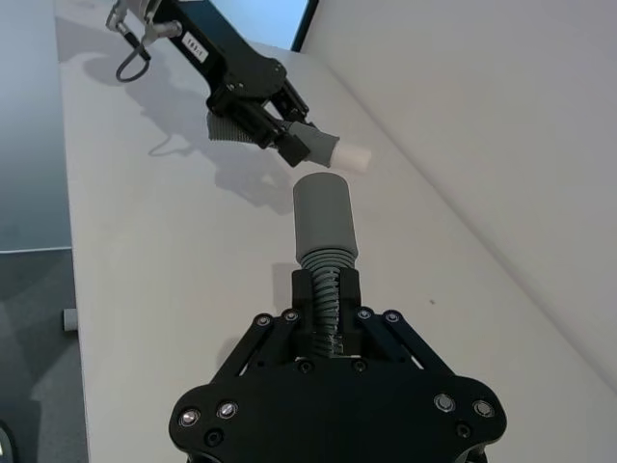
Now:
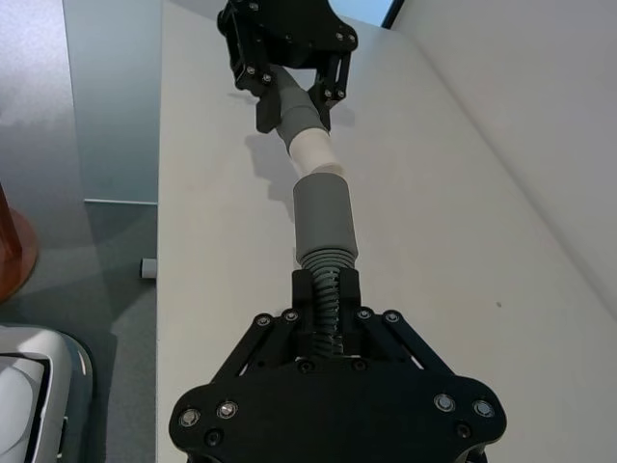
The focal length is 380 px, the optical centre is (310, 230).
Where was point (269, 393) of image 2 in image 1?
on the gripper
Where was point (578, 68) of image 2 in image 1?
[470, 81]
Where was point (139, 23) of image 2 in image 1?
[32, 56]
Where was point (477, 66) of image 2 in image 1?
[384, 83]
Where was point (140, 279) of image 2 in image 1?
[62, 332]
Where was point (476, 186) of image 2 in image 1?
[398, 195]
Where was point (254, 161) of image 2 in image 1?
[176, 193]
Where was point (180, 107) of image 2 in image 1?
[89, 143]
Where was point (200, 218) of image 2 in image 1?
[122, 259]
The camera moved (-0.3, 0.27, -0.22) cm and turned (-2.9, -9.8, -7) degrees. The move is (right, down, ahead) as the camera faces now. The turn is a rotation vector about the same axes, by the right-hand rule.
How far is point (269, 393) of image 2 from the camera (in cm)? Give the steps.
In image 1: it moves with the camera, so can't triangulate
Depth by eye ~ 11.0 cm
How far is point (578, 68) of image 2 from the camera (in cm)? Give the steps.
In image 1: (470, 81)
Lens distortion: small
Without the rotation = (470, 81) rotated by (2.9, 9.8, 7) degrees = (579, 70)
Disparity in y = 70 - 68 = 2 px, too small to triangulate
Depth by eye ~ 45.8 cm
